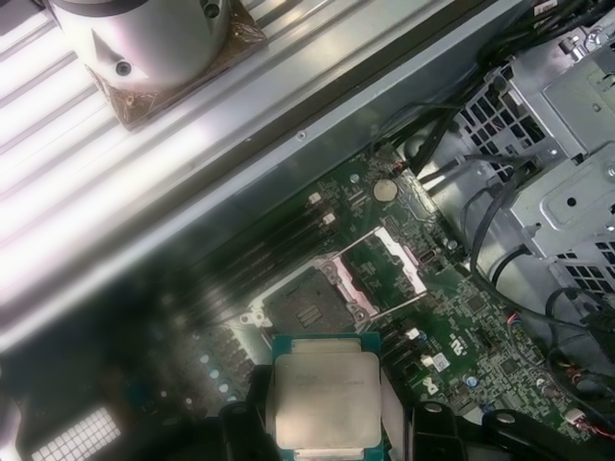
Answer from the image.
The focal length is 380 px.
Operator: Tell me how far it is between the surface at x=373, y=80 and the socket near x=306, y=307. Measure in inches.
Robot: My estimate is 7.7 inches.
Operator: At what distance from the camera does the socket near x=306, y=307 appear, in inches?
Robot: The camera is 12.6 inches from the socket near x=306, y=307.
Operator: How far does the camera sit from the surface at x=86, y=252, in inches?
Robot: It's 7.1 inches away.
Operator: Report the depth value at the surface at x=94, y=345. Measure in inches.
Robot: It's 10.8 inches away.
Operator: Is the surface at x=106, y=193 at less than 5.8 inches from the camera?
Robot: No.
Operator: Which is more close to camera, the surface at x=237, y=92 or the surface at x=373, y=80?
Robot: the surface at x=373, y=80
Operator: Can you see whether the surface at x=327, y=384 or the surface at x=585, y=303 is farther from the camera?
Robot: The farther one is the surface at x=585, y=303.
